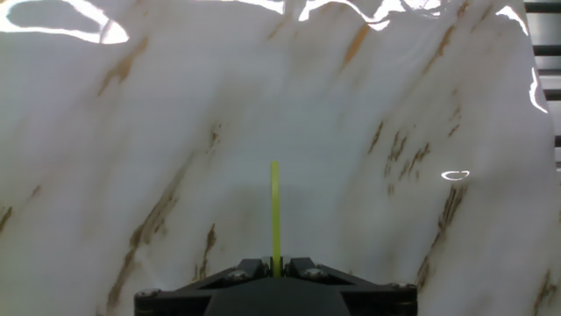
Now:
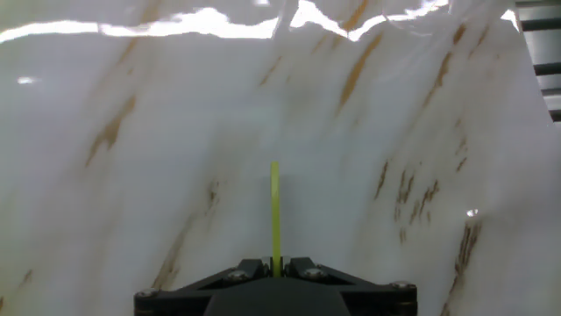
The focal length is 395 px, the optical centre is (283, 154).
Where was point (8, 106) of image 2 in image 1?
[30, 36]
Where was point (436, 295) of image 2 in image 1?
[417, 249]
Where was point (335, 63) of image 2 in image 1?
[341, 25]
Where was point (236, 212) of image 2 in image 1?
[235, 154]
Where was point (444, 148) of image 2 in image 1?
[439, 114]
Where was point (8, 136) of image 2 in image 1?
[28, 63]
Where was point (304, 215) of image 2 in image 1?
[299, 163]
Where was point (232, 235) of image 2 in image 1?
[229, 174]
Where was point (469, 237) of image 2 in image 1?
[454, 197]
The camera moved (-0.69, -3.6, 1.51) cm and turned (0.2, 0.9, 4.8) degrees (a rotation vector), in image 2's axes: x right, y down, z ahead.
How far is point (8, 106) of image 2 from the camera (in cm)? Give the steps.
Match in image 1: (30, 36)
Lens distortion: small
Corrected for the turn = (30, 36) rotated by (-0.2, -0.9, -4.8) degrees = (12, 58)
Shift in y = 58 - 106 = -48 px
Pixels from centre = 58 - 154 = -96 px
Depth = (focal length * move down - pixels from centre * move ahead) / shift = (395 * (-3.6) - (-96) * 1.51) / (-48) = (-1422 - (-144.96)) / (-48) = -1277.04 / (-48) = 26.6 cm
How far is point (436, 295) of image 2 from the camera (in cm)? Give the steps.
Match in image 1: (417, 249)
Lens distortion: small
Corrected for the turn = (417, 249) rotated by (-0.2, -0.9, -4.8) degrees = (418, 239)
Shift in y = 239 - 295 = -56 px
Pixels from centre = 239 - 154 = 85 px
Depth = (focal length * move down - pixels from centre * move ahead) / shift = (395 * (-3.6) - 85 * 1.51) / (-56) = (-1422 - 128.35) / (-56) = -1550.35 / (-56) = 27.7 cm
